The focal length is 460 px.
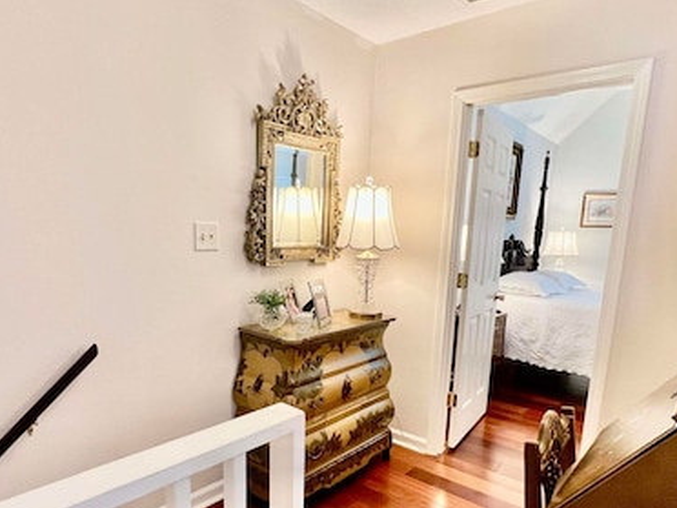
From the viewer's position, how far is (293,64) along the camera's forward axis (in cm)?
236

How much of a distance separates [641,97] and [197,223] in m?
1.92

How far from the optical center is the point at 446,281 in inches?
103

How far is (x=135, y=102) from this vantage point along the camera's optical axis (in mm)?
1750

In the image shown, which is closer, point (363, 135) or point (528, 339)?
point (363, 135)

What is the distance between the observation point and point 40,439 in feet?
4.80

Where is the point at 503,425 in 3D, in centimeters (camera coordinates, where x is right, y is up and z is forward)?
(116, -123, 316)

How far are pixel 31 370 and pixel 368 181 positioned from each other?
1789 mm

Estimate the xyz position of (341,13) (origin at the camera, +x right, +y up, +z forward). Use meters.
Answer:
(0.00, 1.17, 2.50)

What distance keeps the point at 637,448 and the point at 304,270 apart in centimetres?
179

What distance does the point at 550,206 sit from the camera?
6025 mm

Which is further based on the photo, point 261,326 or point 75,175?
point 261,326

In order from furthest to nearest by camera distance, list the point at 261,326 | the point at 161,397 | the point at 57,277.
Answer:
the point at 261,326
the point at 161,397
the point at 57,277

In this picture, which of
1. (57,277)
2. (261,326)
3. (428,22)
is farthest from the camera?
(428,22)

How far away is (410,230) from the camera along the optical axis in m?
2.76

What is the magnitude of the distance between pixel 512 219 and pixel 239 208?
13.0ft

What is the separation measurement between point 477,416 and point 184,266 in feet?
7.67

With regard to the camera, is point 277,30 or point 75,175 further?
point 277,30

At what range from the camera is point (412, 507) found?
7.00 feet

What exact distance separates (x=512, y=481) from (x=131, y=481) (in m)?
2.30

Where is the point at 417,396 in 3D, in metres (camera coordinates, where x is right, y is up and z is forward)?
(0.48, -0.89, 2.73)

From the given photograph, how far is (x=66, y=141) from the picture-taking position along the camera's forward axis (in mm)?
1561

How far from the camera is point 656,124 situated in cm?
206
